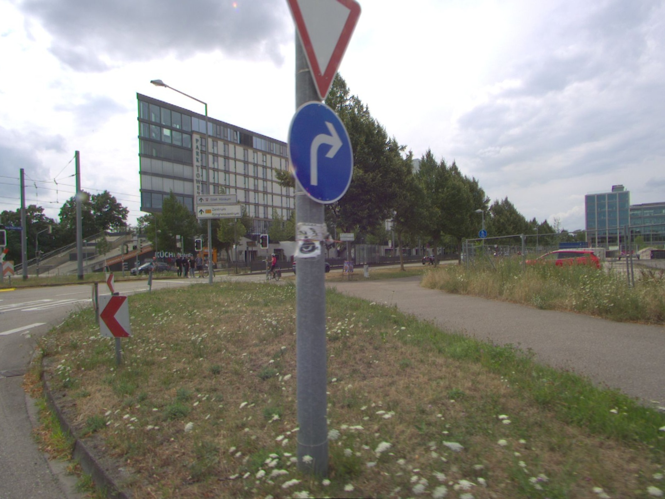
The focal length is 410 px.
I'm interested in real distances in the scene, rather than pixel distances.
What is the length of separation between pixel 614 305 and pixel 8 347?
11581 millimetres

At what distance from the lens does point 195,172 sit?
3113 inches

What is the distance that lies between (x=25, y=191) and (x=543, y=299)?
37640mm

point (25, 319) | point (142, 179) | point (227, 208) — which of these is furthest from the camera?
point (142, 179)

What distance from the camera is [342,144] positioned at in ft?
9.10

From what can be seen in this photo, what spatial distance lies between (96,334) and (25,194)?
3353 centimetres

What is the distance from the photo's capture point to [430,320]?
369 inches

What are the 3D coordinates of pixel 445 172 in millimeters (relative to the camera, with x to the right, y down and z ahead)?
(13297, -8704, 48225)

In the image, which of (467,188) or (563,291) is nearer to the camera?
(563,291)

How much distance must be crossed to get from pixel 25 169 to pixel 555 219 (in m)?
65.3

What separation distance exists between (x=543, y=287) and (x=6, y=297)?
19.8 metres

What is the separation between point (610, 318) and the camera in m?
8.53

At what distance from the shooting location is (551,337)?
7.08 metres

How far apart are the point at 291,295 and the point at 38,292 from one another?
13.0 m

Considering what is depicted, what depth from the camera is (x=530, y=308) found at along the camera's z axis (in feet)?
34.4

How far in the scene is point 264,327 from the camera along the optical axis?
783 cm

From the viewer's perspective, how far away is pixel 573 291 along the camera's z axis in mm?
10543

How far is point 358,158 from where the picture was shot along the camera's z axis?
267 cm

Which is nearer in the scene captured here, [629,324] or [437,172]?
[629,324]

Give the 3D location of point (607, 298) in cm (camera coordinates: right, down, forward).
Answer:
(597, 102, 884)

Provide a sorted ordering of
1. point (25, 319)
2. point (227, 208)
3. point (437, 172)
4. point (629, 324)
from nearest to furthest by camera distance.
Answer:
point (629, 324) → point (25, 319) → point (227, 208) → point (437, 172)

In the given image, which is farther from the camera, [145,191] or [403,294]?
[145,191]

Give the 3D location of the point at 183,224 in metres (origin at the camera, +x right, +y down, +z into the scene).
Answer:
(-21.18, -3.39, 58.26)
